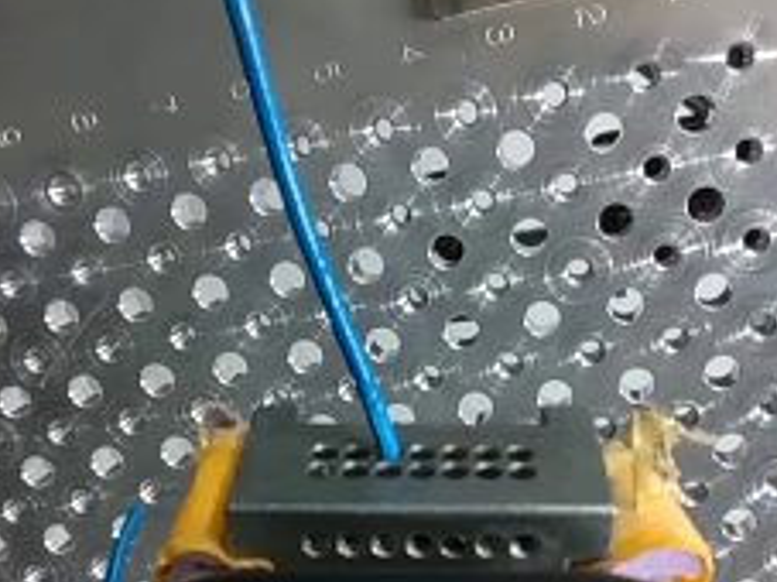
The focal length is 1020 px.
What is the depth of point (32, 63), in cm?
24.4
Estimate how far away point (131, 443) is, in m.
0.27
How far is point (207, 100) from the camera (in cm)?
24.2
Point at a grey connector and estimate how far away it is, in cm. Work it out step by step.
Position in the image: (412, 518)
Opposite edges: (230, 498), (610, 489)
Size in pixels = √((610 - 230)² + (498 - 489)²) = 380 px
Real size ≈ 4.3 cm
Distance = focal length × real size / size in pixels = 1020 × 4.3 / 380 = 11.5 cm
